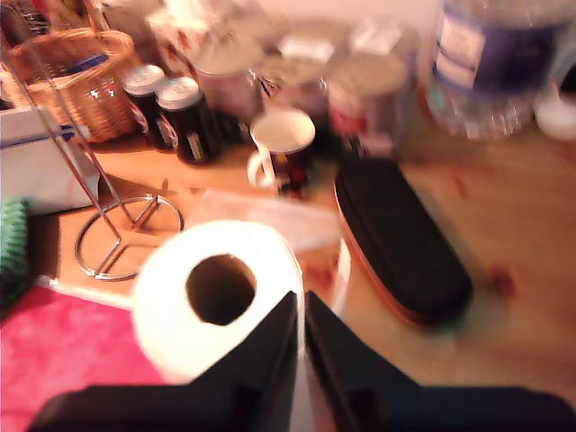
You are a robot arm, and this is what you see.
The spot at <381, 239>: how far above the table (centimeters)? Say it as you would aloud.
four centimetres
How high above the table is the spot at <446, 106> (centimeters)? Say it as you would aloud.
four centimetres
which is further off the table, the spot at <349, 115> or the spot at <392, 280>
the spot at <349, 115>
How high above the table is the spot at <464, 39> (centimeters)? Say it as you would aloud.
fifteen centimetres
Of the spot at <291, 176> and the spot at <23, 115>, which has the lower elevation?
the spot at <291, 176>
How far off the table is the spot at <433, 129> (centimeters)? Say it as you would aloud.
zero centimetres
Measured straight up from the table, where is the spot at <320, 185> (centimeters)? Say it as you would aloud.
zero centimetres
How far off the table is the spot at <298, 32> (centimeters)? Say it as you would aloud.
twelve centimetres
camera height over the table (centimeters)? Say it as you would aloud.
forty centimetres
